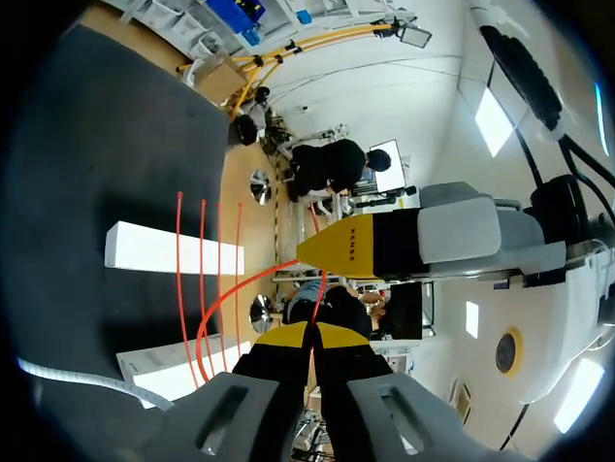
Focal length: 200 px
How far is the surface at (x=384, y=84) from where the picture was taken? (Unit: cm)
199.7
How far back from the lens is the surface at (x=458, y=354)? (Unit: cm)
274.6
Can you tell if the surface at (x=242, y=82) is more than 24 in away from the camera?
yep
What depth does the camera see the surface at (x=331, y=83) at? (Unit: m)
2.027
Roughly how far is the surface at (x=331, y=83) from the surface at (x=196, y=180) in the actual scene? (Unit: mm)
2369
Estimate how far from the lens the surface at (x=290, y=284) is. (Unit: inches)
93.9
